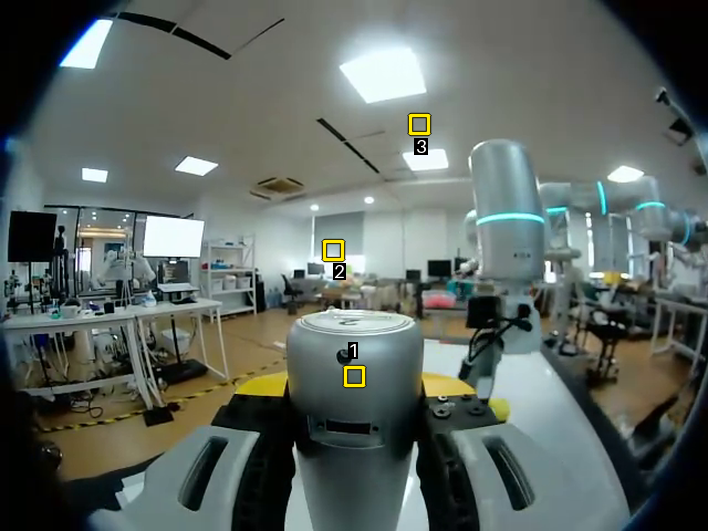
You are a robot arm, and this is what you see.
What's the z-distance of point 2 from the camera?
About 5.62m
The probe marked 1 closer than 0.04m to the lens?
No
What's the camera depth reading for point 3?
About 2.22m
